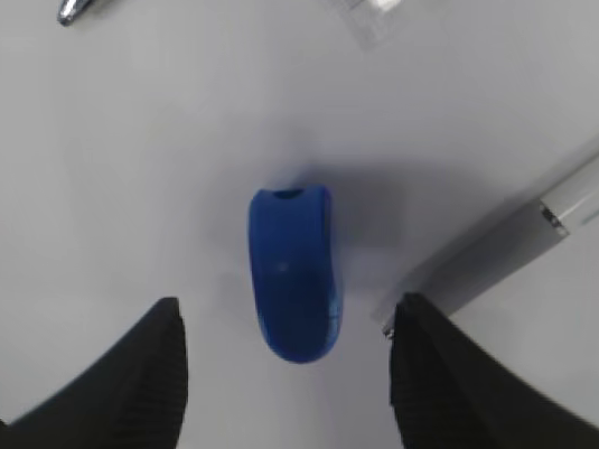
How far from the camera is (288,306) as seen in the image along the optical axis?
128 millimetres

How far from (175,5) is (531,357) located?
14.3 centimetres

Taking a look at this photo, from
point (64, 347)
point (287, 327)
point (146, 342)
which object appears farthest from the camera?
point (64, 347)

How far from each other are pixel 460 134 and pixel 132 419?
105 mm

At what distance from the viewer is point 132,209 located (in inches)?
6.37

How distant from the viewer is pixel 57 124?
0.15m

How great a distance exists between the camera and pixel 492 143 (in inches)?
5.73

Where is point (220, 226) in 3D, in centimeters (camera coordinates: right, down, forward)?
(-2.3, 0.1, 16.1)

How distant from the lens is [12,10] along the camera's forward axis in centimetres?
14.3

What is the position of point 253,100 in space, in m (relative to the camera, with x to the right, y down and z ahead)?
(-0.012, -0.034, 0.147)

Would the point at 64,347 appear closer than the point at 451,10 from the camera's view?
No

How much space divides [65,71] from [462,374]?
126 mm

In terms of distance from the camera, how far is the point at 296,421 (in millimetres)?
185

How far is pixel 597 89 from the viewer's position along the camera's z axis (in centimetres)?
13.8

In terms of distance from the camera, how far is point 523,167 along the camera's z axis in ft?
0.48

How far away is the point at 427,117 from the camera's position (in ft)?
0.47

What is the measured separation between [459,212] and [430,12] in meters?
0.05

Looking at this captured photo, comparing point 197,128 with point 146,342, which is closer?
point 146,342

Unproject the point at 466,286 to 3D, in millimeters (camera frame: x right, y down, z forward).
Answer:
(45, 17, 151)

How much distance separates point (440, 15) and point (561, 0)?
0.03 metres

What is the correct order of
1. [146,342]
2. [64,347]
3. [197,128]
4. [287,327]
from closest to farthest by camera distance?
1. [146,342]
2. [287,327]
3. [197,128]
4. [64,347]
